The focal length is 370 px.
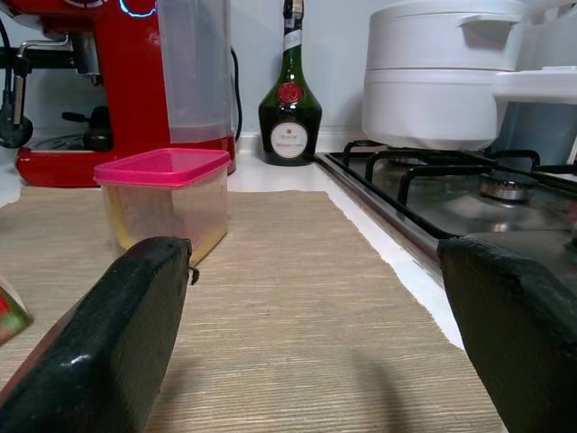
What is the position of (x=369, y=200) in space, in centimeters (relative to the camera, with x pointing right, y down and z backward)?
(8.1, -1.2, -36.8)

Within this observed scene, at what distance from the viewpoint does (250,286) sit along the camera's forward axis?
212mm

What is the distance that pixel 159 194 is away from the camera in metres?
0.211

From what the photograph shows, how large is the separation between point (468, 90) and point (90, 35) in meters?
0.447

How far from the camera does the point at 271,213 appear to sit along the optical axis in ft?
1.120

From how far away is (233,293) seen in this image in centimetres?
20.4

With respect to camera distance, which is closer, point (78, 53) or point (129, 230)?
point (129, 230)

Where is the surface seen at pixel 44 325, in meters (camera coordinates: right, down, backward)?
(-0.116, 0.053, -0.171)

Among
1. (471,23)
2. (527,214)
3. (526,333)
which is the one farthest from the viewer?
(471,23)

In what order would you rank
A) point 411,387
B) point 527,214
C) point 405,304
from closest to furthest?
point 411,387, point 405,304, point 527,214

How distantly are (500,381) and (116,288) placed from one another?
0.078m

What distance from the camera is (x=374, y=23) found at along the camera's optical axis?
1.552ft

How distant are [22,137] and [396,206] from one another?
439mm

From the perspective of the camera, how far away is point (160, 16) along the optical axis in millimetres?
387

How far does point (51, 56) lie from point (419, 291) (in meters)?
0.474

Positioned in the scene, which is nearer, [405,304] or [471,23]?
[405,304]

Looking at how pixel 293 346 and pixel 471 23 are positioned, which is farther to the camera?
pixel 471 23

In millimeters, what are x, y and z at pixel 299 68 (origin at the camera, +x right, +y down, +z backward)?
(16, -216, -544)

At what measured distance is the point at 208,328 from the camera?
172 millimetres

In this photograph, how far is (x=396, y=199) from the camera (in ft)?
1.151

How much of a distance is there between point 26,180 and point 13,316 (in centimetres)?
31.5

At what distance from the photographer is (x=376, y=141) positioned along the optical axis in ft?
1.631

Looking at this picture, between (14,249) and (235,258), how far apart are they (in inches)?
5.94
